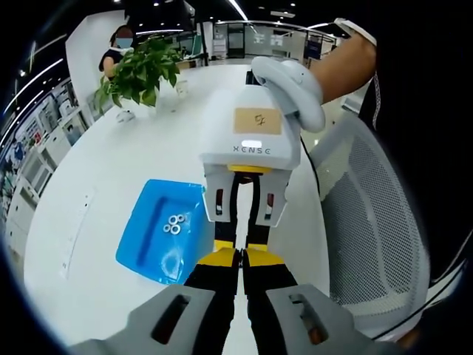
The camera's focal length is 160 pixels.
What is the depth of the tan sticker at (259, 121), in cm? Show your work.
Actual span ≈ 2.5 cm
Edge pixels: (234, 120), (281, 122)
Span in the image = √((281 − 234)² + (122 − 120)²) = 47 px
Distance = focal length × actual span / span in the image = 160 × 2.5 / 47 = 8.5 cm
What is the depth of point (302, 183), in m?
0.321
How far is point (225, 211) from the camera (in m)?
0.150
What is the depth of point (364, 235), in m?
0.197
